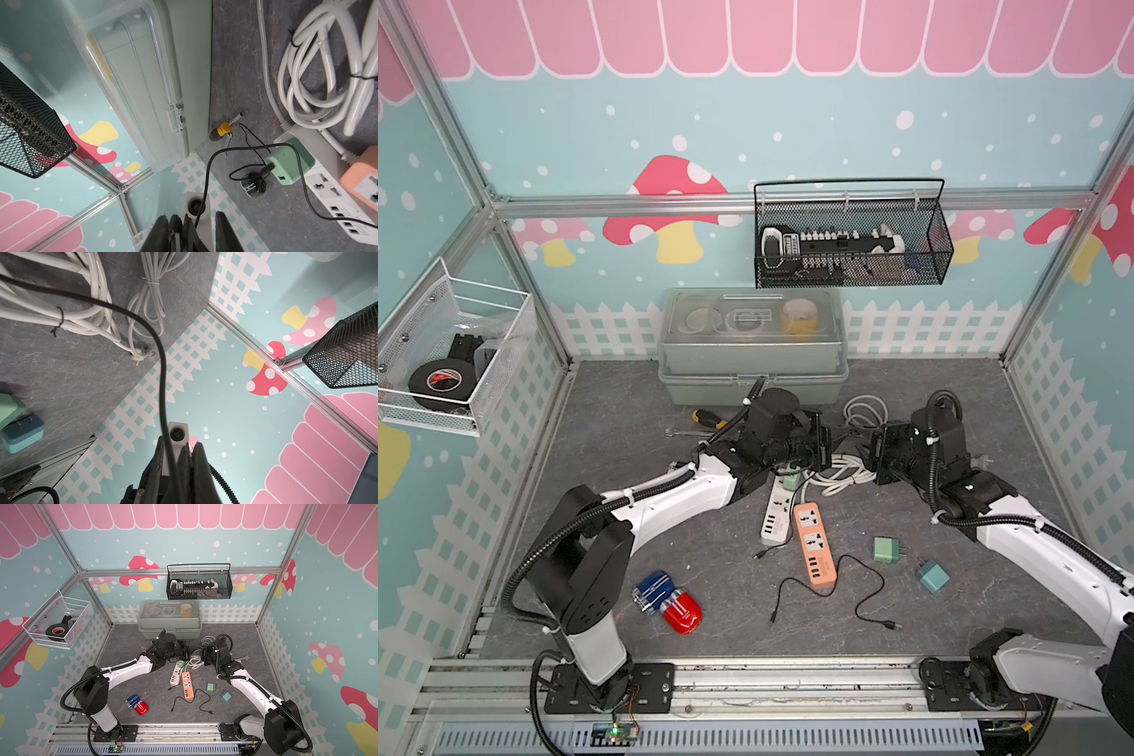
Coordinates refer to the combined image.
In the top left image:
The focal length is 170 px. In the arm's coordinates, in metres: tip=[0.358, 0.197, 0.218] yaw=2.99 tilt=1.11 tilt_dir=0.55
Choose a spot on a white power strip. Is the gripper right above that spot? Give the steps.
White power strip: at (340, 204)
Spot straight below the gripper: (358, 98)
Error right in the picture ≈ 0.082 m, ignoring height (the point only appears left of the landing spot because of the viewpoint)
Error up in the picture ≈ -0.126 m
Picture right, in the arm's axes = (cos(yaw), sin(yaw)) = (cos(2.99), sin(2.99)) = (-0.989, 0.151)
Picture up, in the arm's axes = (-sin(yaw), cos(yaw)) = (-0.151, -0.989)
Move = error right × picture right + error up × picture up = 0.082 × (-0.989, 0.151) + (-0.126) × (-0.151, -0.989) = (-0.062, 0.137) m
Goal = tip + move = (0.358, 0.197) + (-0.062, 0.137) = (0.296, 0.334) m
Length of the move = √((-0.062)² + 0.137²) = 0.150 m
Lined up (within 0.02 m)? 0.150 ≥ 0.02, so no
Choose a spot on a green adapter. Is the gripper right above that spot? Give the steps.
Green adapter: at (290, 161)
Spot straight below the gripper: (358, 98)
Error right in the picture ≈ 0.009 m, ignoring height (the point only appears left of the landing spot because of the viewpoint)
Error up in the picture ≈ -0.097 m
Picture right, in the arm's axes = (cos(yaw), sin(yaw)) = (cos(2.99), sin(2.99)) = (-0.989, 0.151)
Picture up, in the arm's axes = (-sin(yaw), cos(yaw)) = (-0.151, -0.989)
Move = error right × picture right + error up × picture up = 0.009 × (-0.989, 0.151) + (-0.097) × (-0.151, -0.989) = (0.006, 0.097) m
Goal = tip + move = (0.358, 0.197) + (0.006, 0.097) = (0.364, 0.294) m
Length of the move = √(0.006² + 0.097²) = 0.097 m
Lined up (within 0.02 m)? 0.097 ≥ 0.02, so no
